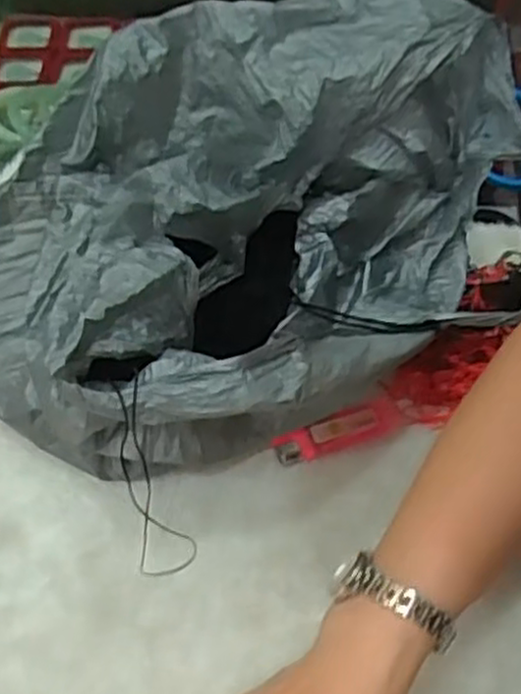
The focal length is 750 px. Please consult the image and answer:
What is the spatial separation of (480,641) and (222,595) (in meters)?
0.143

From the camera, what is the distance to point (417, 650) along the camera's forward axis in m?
0.304

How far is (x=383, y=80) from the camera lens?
41.6cm

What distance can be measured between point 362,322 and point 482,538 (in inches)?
5.89

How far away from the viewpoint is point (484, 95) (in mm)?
446

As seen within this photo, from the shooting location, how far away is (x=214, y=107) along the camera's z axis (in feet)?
1.437

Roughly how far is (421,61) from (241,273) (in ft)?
0.480

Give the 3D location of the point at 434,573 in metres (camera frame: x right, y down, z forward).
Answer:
(0.075, 0.098, 0.314)

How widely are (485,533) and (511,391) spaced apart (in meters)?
0.064

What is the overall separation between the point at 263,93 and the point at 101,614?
0.298 metres

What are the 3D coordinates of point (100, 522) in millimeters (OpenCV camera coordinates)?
(-92, 102, 423)

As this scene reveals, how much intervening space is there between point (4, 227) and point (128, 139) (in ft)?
0.282

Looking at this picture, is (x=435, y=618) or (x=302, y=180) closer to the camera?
(x=435, y=618)

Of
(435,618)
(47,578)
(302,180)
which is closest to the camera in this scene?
(435,618)

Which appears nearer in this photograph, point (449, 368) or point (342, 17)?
point (342, 17)

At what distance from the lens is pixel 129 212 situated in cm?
37.3

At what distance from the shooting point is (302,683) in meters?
0.309

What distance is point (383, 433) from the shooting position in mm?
463

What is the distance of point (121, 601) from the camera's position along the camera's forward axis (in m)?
0.400

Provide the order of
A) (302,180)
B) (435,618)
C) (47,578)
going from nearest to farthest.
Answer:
(435,618) < (47,578) < (302,180)

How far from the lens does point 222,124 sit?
0.444m

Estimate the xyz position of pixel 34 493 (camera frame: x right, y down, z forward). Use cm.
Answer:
(-13.2, 8.7, 42.9)

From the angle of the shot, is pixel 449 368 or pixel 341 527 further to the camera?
pixel 449 368
